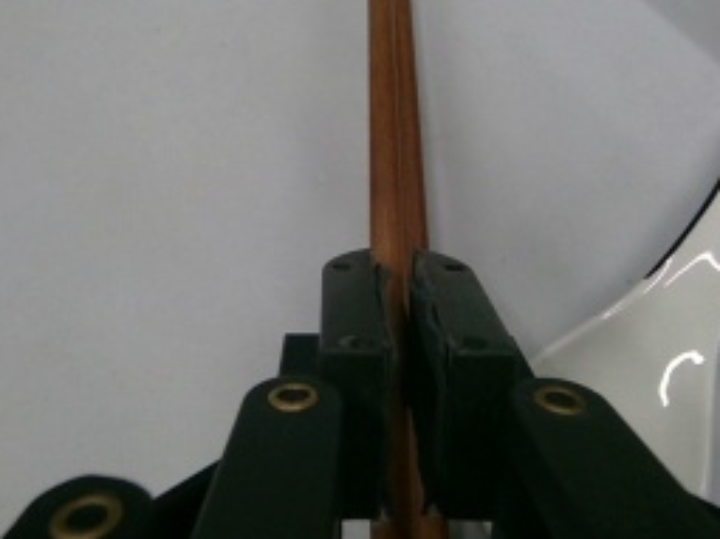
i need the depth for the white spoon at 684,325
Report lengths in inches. Approximately 5.2 in.
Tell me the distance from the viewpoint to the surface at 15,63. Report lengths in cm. Approximately 18.0 cm.
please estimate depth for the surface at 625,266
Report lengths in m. Approximately 0.149 m.
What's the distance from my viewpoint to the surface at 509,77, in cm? Approximately 17.1 cm.
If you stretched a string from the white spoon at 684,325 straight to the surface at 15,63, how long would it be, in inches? Approximately 7.7 in.
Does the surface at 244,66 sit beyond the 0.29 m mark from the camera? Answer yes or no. No.
